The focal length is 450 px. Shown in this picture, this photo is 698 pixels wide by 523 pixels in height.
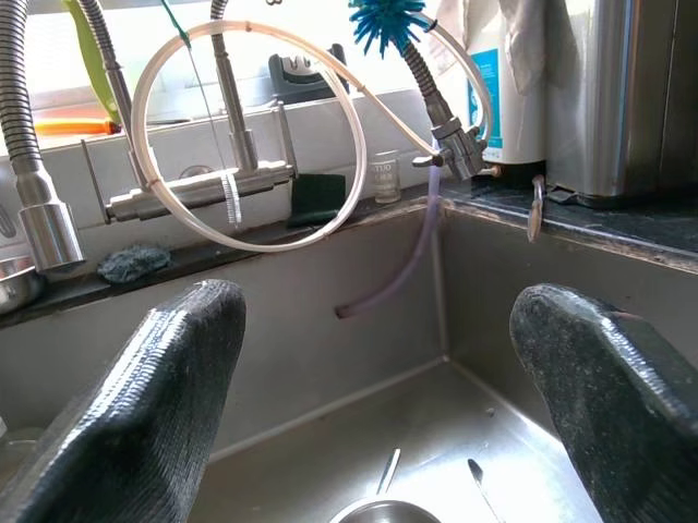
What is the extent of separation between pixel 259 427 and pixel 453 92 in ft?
1.527

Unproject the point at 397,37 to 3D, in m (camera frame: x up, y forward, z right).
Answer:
(0.169, 0.326, 0.033)

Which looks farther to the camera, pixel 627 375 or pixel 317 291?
pixel 317 291

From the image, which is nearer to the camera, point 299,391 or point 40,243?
point 40,243

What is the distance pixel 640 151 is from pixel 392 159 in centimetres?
24.9

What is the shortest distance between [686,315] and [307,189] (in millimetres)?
377

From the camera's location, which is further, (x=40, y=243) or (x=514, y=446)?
(x=514, y=446)

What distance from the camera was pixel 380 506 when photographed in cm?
36.9

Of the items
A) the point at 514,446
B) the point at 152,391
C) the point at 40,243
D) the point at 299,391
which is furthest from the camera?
the point at 299,391

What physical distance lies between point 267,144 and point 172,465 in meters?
0.431

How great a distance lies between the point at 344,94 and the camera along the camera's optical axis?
0.508 meters

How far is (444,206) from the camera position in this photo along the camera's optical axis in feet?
1.685

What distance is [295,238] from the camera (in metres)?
0.467

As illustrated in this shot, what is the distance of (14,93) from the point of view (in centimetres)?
23.2

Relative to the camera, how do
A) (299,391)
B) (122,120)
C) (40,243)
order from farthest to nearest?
(299,391)
(122,120)
(40,243)

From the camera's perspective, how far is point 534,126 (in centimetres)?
45.8

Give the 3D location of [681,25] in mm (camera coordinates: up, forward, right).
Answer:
(187, 344, 260)

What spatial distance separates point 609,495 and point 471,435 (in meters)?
0.443

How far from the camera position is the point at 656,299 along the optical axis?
31.0 centimetres

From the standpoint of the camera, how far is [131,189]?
42.2 cm

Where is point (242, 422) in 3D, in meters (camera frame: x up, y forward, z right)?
(-0.186, 0.499, -0.127)

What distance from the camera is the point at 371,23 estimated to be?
0.317 metres

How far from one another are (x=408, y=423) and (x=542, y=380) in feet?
1.472
